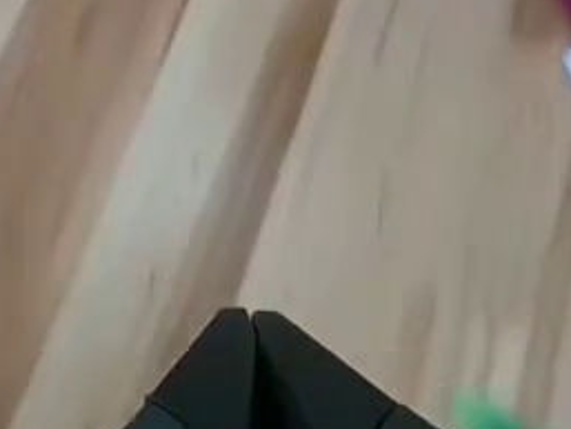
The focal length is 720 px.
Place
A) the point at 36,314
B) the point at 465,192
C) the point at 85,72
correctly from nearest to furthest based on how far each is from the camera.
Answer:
the point at 36,314 < the point at 85,72 < the point at 465,192

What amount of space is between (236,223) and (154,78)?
0.161ft

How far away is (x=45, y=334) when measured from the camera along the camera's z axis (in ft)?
0.595

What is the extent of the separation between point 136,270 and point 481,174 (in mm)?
112

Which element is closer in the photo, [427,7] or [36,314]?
[36,314]

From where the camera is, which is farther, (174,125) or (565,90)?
(565,90)

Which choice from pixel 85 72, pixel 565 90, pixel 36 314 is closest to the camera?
pixel 36 314

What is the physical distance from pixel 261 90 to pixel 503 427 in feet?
0.395

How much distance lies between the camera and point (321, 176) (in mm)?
217

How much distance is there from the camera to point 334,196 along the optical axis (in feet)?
0.710

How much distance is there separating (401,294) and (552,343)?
0.163 feet

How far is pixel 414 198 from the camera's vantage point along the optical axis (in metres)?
0.224

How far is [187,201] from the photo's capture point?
203mm

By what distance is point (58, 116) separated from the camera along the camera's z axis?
0.197 m

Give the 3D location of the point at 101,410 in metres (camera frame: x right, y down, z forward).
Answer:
(-0.048, 0.051, 0.181)

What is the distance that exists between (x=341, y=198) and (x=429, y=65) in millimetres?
56

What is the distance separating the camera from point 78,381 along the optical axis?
0.181m

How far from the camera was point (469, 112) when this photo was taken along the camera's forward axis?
0.238m

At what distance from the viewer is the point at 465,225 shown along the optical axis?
0.746 ft

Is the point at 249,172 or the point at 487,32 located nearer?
the point at 249,172

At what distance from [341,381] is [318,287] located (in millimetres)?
126

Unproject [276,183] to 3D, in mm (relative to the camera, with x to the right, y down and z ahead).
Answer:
(-3, -9, 212)

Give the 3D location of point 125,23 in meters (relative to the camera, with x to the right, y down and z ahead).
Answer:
(-0.048, -0.057, 0.210)
